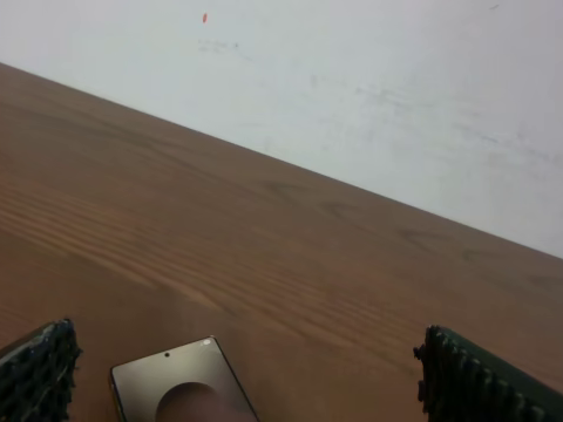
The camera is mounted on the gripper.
Is the phone at x=177, y=386 right of the gripper or left of it?
left

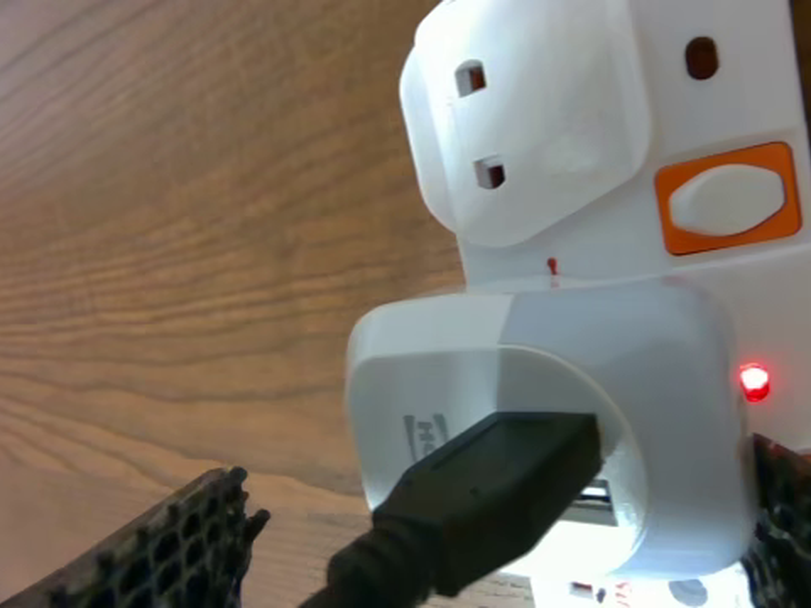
Is the white adapter at x=607, y=129 right of the gripper or left of it?
right

